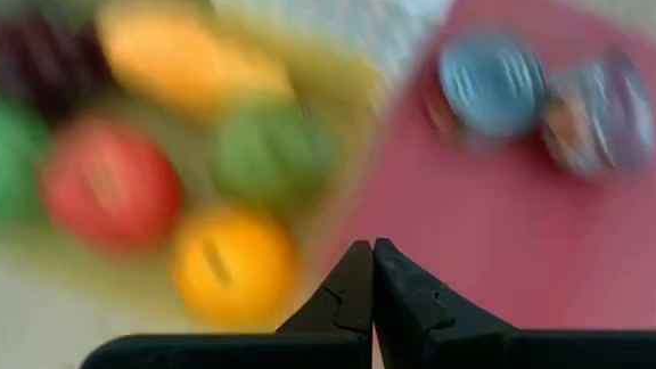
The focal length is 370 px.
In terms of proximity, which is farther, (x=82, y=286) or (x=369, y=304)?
(x=82, y=286)

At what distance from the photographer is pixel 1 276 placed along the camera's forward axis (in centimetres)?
24.0

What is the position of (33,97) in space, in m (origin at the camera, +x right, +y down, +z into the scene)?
(-0.180, -0.053, 0.226)

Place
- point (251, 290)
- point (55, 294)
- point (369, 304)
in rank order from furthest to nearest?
point (55, 294)
point (251, 290)
point (369, 304)

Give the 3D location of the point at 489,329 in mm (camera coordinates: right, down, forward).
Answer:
(25, 23, 57)

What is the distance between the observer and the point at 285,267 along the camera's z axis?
21.0cm

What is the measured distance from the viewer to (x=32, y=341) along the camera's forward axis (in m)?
0.232

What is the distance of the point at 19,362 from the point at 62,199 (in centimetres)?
12.1

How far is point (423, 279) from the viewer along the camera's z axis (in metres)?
0.077

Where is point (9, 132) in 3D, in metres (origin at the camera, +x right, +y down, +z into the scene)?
(-0.177, -0.029, 0.205)

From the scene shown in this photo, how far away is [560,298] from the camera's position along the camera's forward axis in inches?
9.98

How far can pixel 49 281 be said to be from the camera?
0.241 meters

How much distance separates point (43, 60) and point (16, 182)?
75 mm

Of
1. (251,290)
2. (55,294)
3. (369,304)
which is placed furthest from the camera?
(55,294)

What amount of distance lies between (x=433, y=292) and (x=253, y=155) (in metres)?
0.164

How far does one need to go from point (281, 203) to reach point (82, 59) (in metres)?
0.152

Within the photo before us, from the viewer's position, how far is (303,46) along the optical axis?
0.240 m

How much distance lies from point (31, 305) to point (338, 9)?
265mm

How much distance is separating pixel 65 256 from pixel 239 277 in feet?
0.456

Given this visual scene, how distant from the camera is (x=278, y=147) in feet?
0.716

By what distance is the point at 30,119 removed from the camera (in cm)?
22.5

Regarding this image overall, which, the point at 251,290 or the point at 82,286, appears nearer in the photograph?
the point at 251,290
